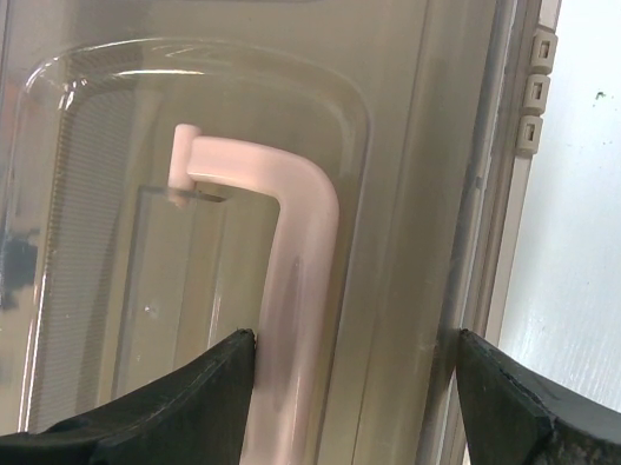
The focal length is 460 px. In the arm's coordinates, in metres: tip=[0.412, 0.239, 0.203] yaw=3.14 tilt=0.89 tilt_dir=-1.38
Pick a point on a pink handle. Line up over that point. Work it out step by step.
Pink handle: at (291, 311)
Going straight down, the gripper lands at: (355, 344)
Offset right in the image ≈ -0.014 m
Offset up in the image ≈ 0.012 m
Image right, in the arm's axes = (cos(yaw), sin(yaw)) = (cos(3.14), sin(3.14)) = (-1.000, 0.002)
Image up, in the arm's axes = (-sin(yaw), cos(yaw)) = (-0.002, -1.000)
Move = offset right × image right + offset up × image up = -0.014 × (-1.000, 0.002) + 0.012 × (-0.002, -1.000) = (0.014, -0.012) m
Target = tip + move = (0.412, 0.239) + (0.014, -0.012) = (0.426, 0.227) m
Length of the move = √(0.014² + (-0.012)²) = 0.018 m
Lined up before moving (within 0.02 m)? 0.018 < 0.02, so yes
